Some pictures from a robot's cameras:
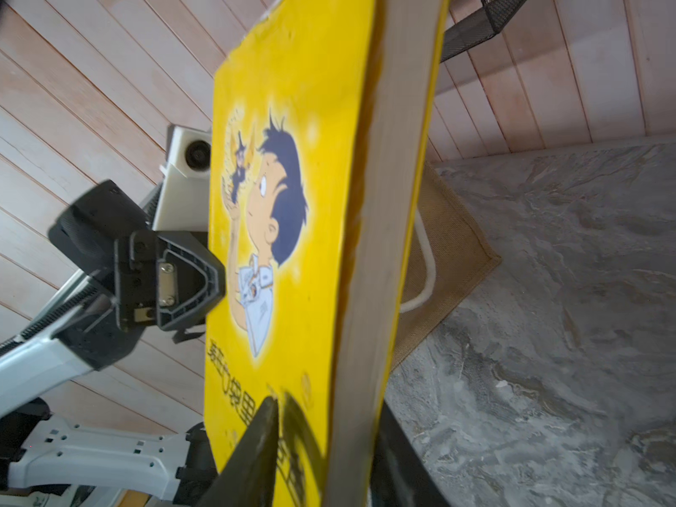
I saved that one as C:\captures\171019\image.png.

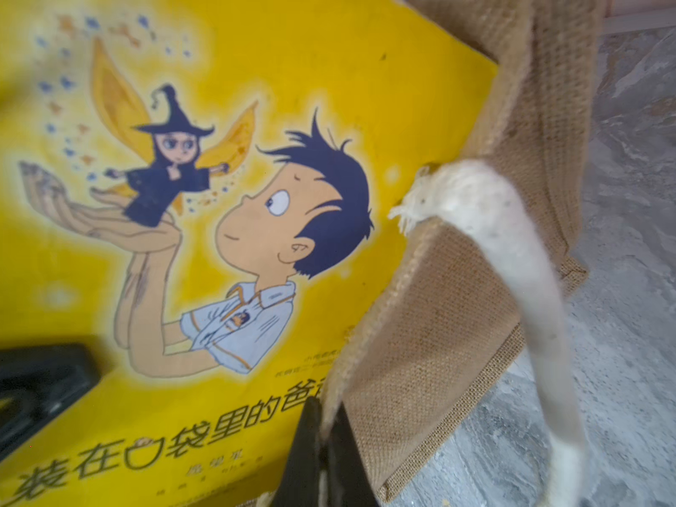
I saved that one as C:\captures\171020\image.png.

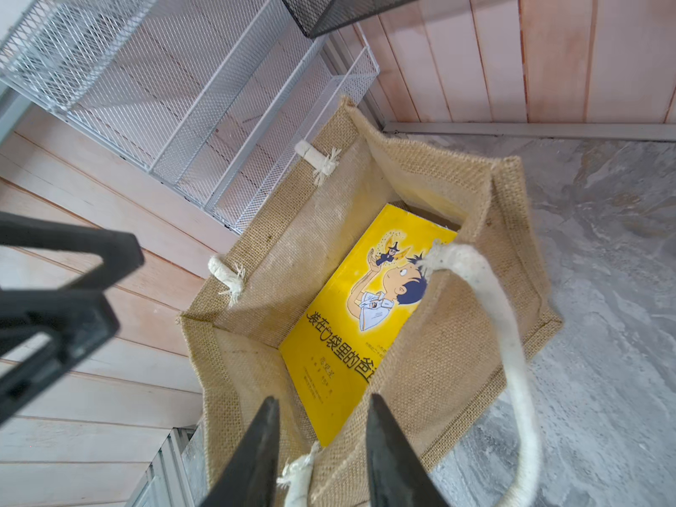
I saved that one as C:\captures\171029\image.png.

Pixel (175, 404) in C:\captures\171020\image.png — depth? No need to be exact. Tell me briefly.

The camera is 8 cm from pixel (175, 404) in C:\captures\171020\image.png.

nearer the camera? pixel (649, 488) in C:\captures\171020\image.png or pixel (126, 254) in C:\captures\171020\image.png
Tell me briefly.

It looks like pixel (126, 254) in C:\captures\171020\image.png is nearer.

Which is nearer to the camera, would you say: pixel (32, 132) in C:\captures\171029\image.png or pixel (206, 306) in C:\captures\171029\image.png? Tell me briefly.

Pixel (206, 306) in C:\captures\171029\image.png, I think.

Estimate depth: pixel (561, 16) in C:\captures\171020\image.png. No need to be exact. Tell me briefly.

Its depth is about 6 cm.

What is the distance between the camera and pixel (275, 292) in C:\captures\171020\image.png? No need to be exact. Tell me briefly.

It's 8 cm away.

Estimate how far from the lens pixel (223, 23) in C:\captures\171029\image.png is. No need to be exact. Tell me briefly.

About 39 cm.

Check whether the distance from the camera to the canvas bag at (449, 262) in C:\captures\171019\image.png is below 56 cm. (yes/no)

yes

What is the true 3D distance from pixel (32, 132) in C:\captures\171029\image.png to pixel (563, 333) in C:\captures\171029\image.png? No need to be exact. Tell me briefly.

Estimated: 62 cm.

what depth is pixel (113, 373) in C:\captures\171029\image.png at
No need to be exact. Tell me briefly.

Close to 46 cm.

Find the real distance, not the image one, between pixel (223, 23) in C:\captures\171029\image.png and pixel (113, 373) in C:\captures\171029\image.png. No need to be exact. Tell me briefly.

54 cm or so.

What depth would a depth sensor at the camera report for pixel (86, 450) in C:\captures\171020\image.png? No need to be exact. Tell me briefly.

Pixel (86, 450) in C:\captures\171020\image.png sits about 8 cm away.

